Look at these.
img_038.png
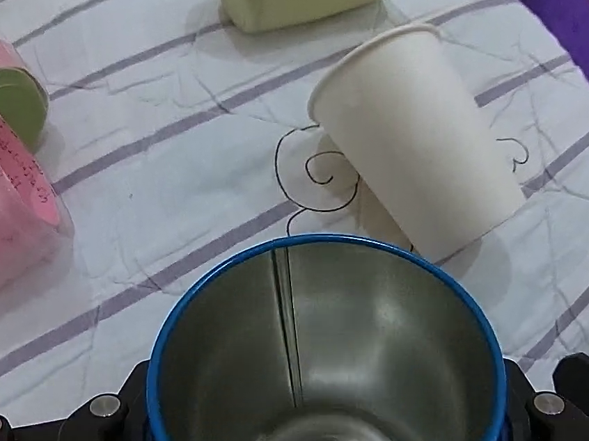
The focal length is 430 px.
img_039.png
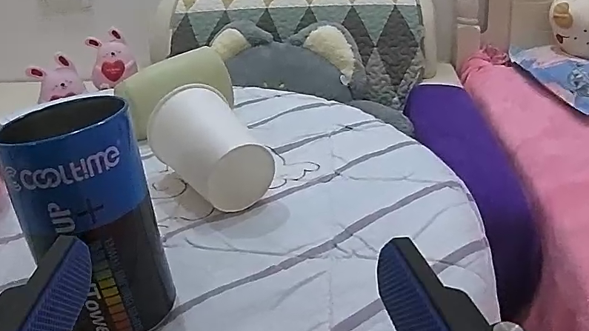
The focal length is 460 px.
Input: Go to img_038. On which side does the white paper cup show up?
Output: right
